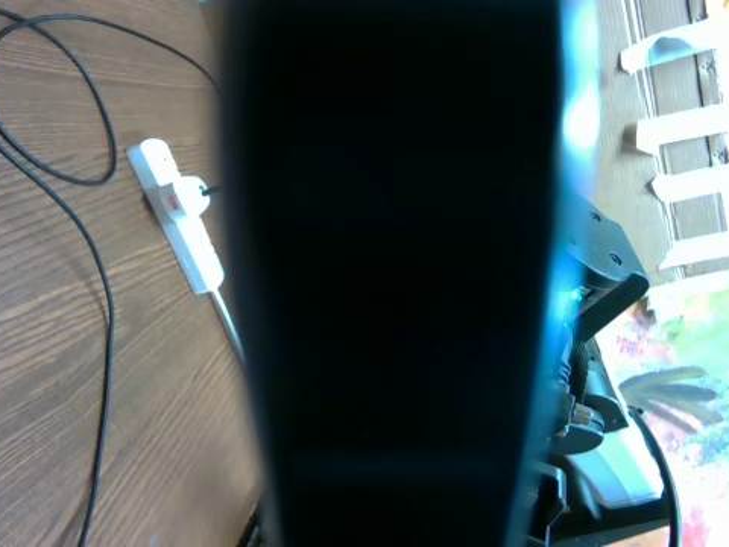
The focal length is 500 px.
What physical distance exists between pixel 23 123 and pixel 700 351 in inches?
48.12

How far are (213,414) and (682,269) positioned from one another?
0.921 meters

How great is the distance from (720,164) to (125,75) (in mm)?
1013

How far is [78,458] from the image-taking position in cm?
44.6

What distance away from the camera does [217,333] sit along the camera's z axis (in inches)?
27.60

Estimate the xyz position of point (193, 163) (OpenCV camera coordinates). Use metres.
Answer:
(-0.259, -0.168, 0.768)

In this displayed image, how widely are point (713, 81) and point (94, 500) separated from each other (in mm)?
1098

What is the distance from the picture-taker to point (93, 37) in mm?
628

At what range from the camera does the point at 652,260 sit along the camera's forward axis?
969mm

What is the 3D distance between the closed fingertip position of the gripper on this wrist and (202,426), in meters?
0.578

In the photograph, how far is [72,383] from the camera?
46.2 cm

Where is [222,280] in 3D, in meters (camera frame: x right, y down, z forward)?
(-0.207, 0.010, 0.739)

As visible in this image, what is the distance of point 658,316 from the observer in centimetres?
100.7

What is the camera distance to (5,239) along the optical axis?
441 millimetres

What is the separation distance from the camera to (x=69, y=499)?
428 mm

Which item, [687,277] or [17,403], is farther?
[687,277]

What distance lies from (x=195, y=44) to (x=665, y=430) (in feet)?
4.178

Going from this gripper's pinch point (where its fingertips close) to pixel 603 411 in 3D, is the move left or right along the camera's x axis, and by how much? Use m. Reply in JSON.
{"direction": "right", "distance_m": 0.128}

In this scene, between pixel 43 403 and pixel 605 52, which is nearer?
pixel 43 403

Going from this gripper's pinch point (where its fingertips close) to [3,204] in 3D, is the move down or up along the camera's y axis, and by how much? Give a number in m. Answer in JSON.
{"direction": "up", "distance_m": 0.094}

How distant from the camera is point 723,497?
3.695ft

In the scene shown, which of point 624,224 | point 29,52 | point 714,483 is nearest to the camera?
point 29,52

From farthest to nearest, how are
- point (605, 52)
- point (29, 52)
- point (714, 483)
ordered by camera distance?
1. point (714, 483)
2. point (605, 52)
3. point (29, 52)

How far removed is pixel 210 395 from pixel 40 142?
34.3 centimetres

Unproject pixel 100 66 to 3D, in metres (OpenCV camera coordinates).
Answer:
(-0.324, -0.255, 0.625)

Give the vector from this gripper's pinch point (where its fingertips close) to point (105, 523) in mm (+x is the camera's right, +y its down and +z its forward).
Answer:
(-236, 190, 358)

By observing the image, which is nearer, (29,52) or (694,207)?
(29,52)
